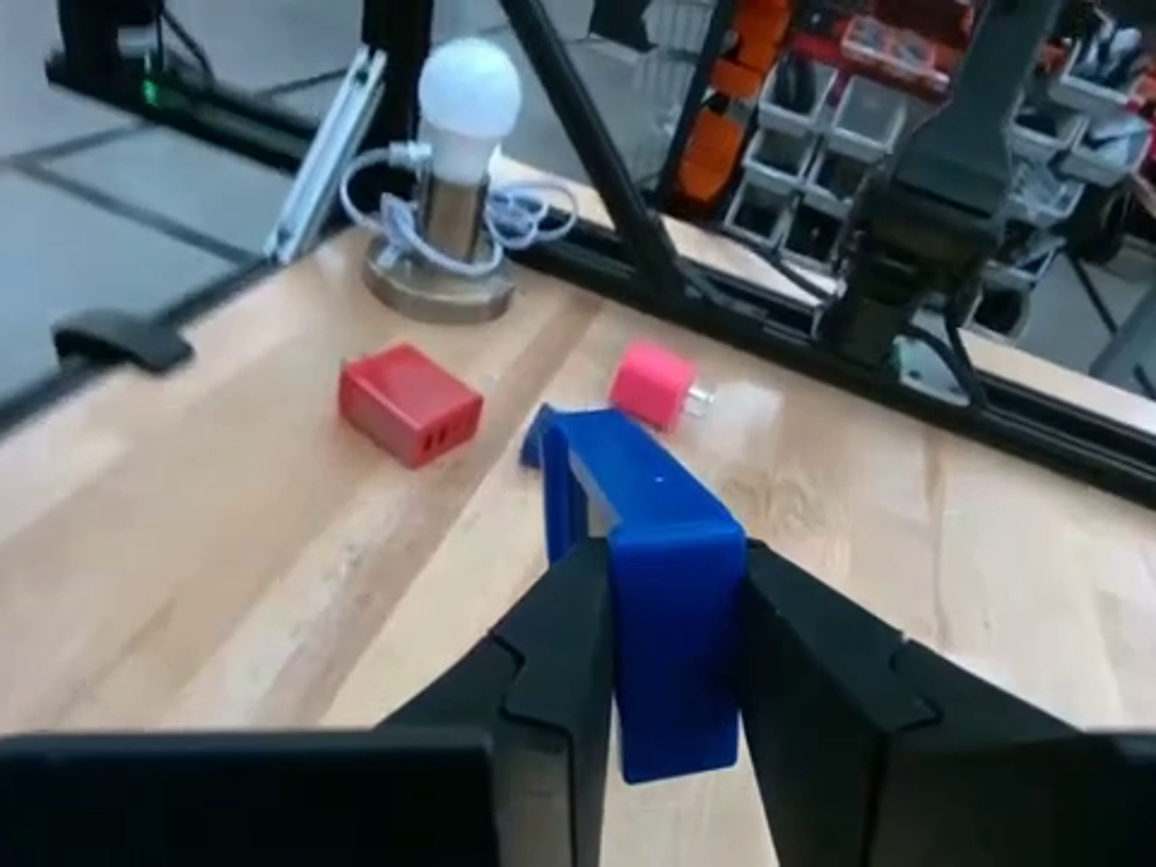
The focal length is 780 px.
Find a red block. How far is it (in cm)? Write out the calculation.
Location: (403, 398)
Edge pixels: (350, 364), (460, 442)
Span in the image = sqrt((460 - 350)^2 + (442 - 364)^2) = 135 px
Real span: about 6.5 cm
Distance from the camera = focal length * real span / span in the image = 780 * 6.5 / 135 = 37.6 cm
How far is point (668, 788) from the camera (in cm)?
28.0
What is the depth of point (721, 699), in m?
0.094
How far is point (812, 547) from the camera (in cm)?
40.3
